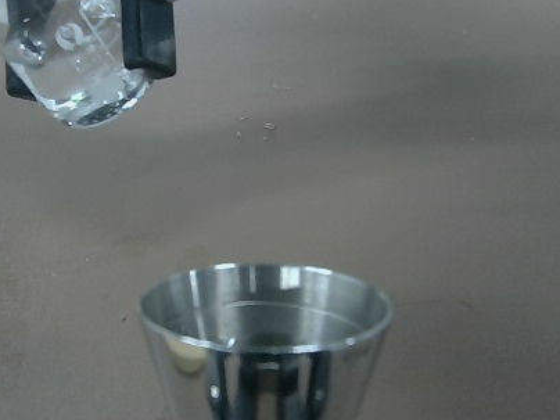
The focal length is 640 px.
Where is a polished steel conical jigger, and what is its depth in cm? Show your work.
Position in the image: (265, 350)
Edges: (164, 391), (363, 391)
Apparent span = 363 − 164 = 199 px
Physical span ≈ 3.3 cm
Distance = focal length × physical span ÷ apparent span = 640 × 3.3 ÷ 199 = 10.6 cm
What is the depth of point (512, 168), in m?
0.41
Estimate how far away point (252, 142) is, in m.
0.47
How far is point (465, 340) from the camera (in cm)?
31.4
